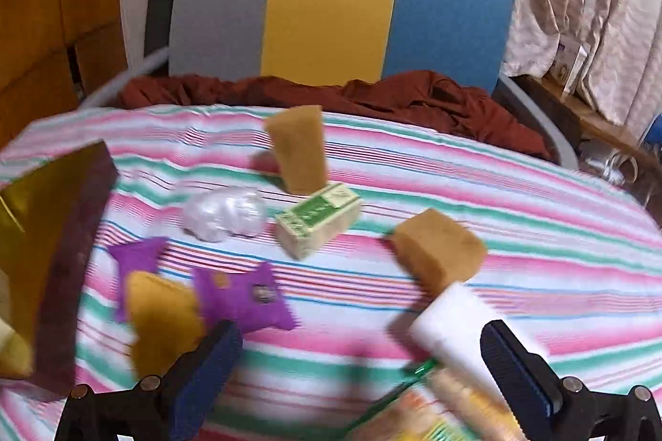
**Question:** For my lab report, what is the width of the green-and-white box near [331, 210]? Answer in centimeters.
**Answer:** 3.8 cm

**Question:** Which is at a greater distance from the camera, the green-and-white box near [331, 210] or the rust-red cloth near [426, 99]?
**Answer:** the rust-red cloth

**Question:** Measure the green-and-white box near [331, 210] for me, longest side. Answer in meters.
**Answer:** 0.075 m

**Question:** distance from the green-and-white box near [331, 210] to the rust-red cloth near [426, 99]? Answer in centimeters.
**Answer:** 36.7 cm

